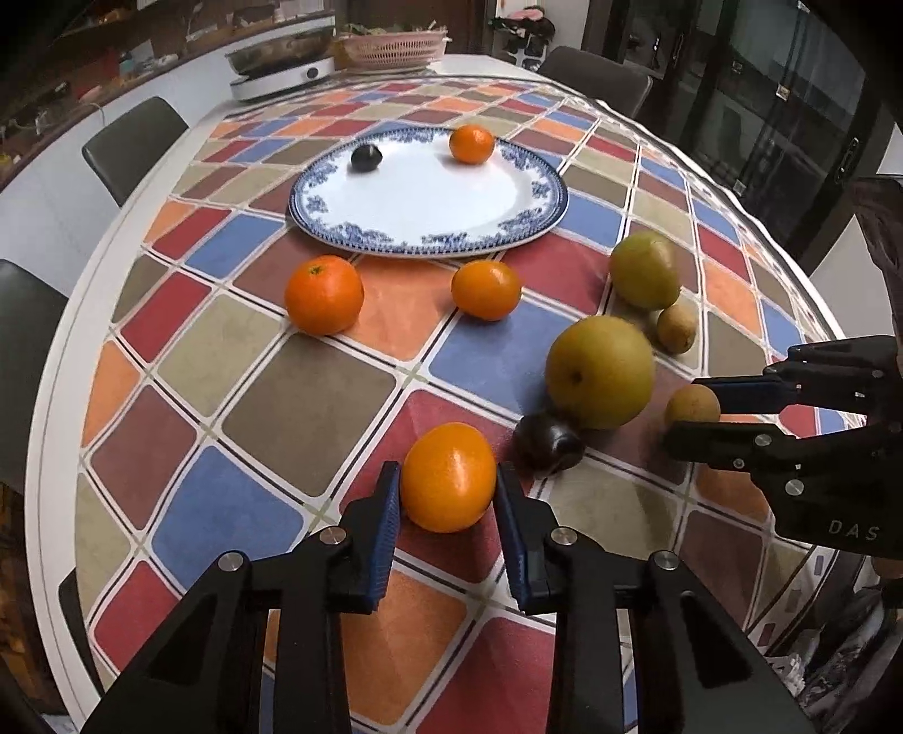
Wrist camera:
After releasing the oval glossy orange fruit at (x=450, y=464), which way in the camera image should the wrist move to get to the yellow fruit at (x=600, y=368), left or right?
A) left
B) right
B
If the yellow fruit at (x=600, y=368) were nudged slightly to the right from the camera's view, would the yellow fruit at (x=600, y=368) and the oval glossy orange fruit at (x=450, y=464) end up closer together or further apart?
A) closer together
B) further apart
B
